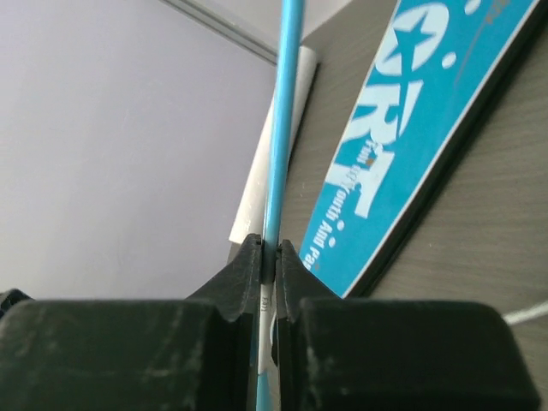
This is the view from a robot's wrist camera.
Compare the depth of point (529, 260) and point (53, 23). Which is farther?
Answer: Point (53, 23) is further away.
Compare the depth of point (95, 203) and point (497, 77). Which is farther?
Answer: Point (95, 203) is further away.
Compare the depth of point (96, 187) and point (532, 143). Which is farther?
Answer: Point (96, 187) is further away.
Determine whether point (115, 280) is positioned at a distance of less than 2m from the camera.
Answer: yes
